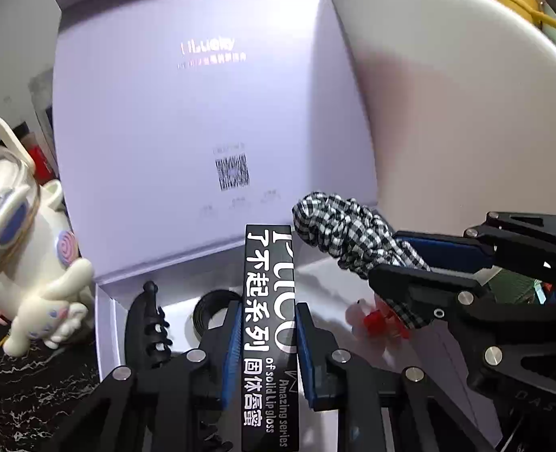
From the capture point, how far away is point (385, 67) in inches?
4.51

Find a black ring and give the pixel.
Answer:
(211, 307)

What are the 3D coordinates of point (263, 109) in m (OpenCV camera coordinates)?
(-0.008, -0.065, 0.127)

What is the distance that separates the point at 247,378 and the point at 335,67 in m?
0.18

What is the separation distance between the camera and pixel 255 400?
8.4cm

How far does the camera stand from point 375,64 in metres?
0.12

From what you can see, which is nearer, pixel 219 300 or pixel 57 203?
pixel 57 203

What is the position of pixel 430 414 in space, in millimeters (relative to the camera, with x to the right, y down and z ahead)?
(47, 55, 47)

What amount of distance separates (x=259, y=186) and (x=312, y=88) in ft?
0.23

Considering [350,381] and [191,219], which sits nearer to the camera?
[350,381]

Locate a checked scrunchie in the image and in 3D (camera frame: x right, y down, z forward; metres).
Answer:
(347,231), at (0.027, 0.002, 0.093)

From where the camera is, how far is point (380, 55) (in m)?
0.11

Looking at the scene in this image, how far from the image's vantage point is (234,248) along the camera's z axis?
139 millimetres

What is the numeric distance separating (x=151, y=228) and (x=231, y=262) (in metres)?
0.05

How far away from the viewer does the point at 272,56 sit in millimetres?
121

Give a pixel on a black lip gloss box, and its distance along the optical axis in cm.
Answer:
(269, 335), 10.3 cm

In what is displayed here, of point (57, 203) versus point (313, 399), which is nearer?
point (313, 399)

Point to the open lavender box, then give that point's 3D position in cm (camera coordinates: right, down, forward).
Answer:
(187, 134), at (-4.6, -4.8, 11.6)

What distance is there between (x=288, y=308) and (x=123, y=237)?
0.09 m

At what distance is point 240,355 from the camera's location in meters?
0.10

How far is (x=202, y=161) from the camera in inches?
4.80
